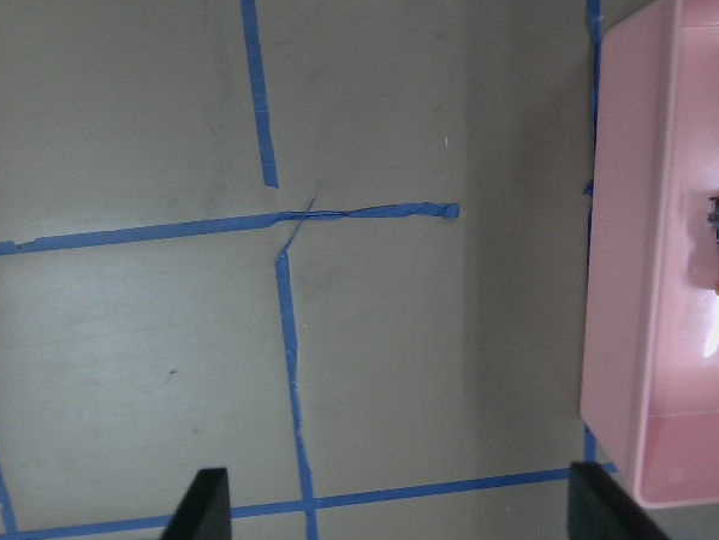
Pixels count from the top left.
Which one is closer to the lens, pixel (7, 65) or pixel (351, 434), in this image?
Pixel (7, 65)
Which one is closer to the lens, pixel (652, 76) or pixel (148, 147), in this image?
Pixel (652, 76)
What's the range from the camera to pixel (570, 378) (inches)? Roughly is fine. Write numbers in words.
Eighteen inches
